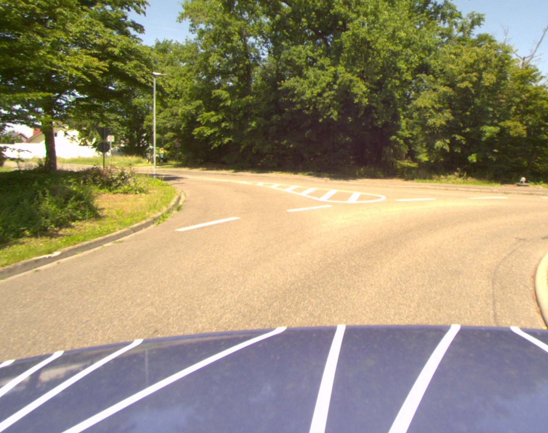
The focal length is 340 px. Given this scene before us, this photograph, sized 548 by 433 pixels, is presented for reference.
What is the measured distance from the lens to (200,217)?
31.8 ft

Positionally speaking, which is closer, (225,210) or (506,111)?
(225,210)

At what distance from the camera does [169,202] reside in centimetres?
1161

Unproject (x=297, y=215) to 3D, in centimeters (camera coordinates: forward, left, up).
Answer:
(944, -71, 5)

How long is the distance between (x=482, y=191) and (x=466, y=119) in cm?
490

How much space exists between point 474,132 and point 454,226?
40.3 feet

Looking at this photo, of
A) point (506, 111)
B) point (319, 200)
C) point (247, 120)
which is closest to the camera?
point (319, 200)

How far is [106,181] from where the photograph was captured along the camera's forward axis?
12209mm

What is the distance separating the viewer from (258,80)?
2633cm

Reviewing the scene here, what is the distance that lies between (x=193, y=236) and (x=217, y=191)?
25.8 feet

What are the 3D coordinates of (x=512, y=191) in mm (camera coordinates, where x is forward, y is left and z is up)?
(13303, -10563, 917)

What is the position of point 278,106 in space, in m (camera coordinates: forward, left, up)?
(26.08, -0.44, 8.63)

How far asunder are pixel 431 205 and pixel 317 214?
4.09 m

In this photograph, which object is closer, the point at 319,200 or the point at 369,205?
the point at 369,205

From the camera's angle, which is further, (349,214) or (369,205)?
(369,205)

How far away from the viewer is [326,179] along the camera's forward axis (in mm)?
20571

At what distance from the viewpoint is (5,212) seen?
772cm

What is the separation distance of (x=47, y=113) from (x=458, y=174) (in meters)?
19.9

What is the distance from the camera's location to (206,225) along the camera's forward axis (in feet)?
28.2

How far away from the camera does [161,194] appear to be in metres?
13.8

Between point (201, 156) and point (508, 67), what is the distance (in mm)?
25173

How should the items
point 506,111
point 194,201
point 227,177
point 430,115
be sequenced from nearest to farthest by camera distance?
1. point 194,201
2. point 506,111
3. point 430,115
4. point 227,177

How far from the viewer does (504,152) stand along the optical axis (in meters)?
15.7
